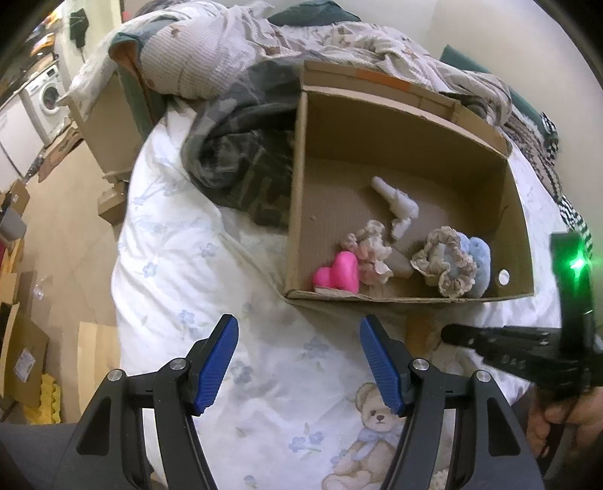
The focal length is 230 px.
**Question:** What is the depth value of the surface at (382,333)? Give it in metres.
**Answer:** 0.10 metres

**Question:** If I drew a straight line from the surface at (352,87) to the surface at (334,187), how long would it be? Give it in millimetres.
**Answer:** 199 millimetres

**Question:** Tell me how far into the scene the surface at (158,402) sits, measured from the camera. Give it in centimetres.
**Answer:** 5 centimetres

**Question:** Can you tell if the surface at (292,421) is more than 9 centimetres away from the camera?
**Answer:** yes

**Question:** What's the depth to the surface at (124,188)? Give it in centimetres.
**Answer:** 69 centimetres

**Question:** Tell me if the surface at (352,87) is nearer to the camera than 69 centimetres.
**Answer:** yes

